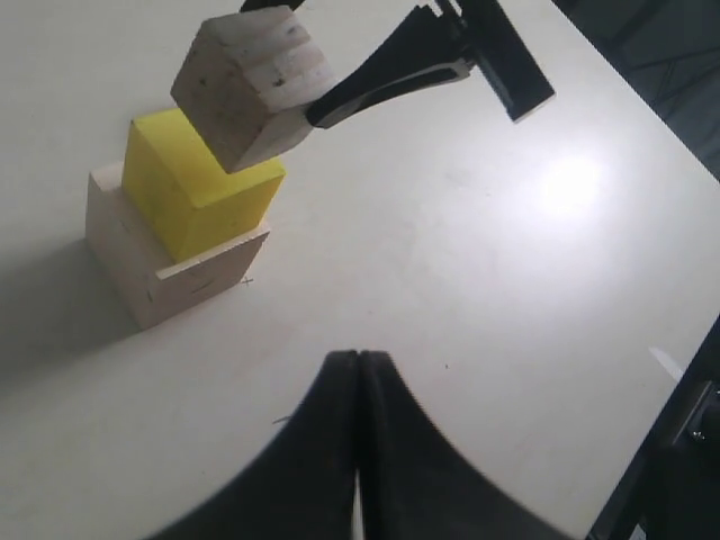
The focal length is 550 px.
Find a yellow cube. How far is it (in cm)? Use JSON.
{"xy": [196, 207], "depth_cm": 27.3}
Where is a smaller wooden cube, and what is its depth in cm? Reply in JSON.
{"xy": [159, 287], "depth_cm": 31.9}
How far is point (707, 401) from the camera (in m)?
0.559
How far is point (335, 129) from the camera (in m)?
0.534
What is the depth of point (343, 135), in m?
0.534
